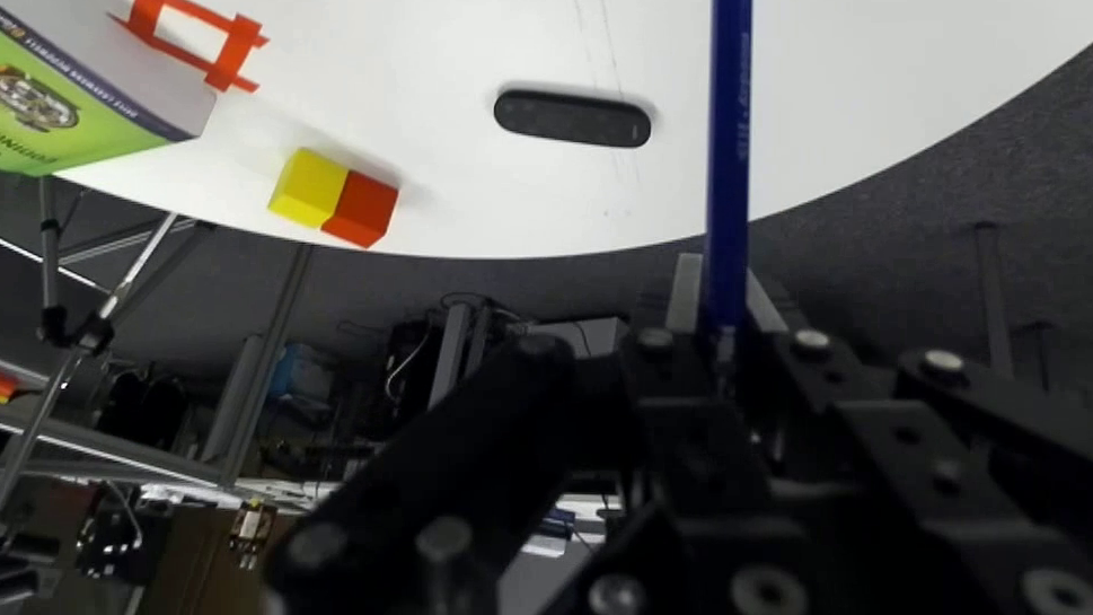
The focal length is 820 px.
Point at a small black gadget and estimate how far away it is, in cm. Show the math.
Pixel: (574, 120)
Endpoints: (493, 108), (651, 127)
Span in the image = sqrt((651 - 493)^2 + (127 - 108)^2) = 159 px
Physical span ≈ 11.8 cm
Distance = focal length * physical span / span in the image = 820 * 11.8 / 159 = 60.9 cm
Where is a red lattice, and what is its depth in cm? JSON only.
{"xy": [200, 12], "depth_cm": 58.6}
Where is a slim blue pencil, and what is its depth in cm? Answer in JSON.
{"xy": [730, 64], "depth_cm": 14.6}
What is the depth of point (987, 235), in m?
2.041
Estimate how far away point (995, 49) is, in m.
0.482
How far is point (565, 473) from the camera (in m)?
0.120
